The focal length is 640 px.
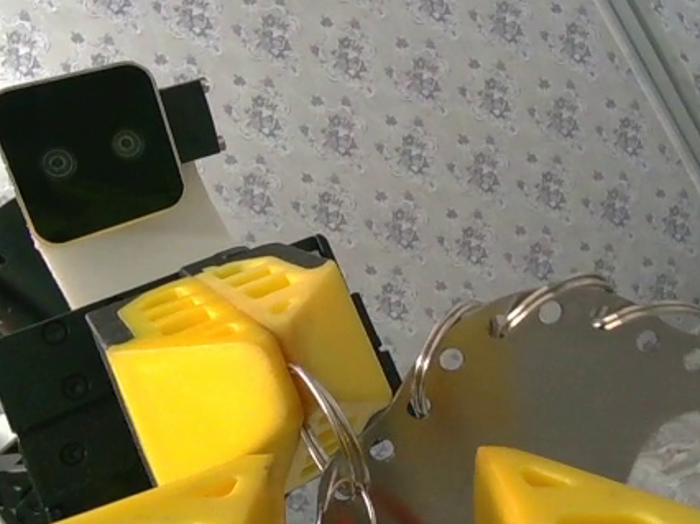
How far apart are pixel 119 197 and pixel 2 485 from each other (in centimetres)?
18.7

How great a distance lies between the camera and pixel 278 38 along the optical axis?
70.1cm

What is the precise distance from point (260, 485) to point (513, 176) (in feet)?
2.35

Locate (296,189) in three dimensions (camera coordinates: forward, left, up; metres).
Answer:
(0.730, 0.060, 0.083)

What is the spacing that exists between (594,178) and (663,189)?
0.09 meters

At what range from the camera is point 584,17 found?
72.8 centimetres

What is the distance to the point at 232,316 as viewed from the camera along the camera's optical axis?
12.4 centimetres

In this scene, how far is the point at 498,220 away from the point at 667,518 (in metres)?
0.71

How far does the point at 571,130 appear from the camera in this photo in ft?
2.46

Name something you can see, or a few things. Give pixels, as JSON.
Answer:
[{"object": "keyring", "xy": [344, 493]}, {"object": "perforated steel plate", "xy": [585, 368]}]

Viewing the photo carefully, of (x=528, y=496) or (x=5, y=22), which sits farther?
(x=5, y=22)

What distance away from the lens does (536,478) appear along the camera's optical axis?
82mm

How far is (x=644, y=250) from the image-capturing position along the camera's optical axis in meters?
0.79

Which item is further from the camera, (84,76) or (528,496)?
(84,76)

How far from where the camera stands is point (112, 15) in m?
0.68

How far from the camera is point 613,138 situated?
758 mm

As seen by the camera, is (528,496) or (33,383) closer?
(528,496)

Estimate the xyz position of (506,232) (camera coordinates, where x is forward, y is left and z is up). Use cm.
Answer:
(76.5, -18.9, 3.6)
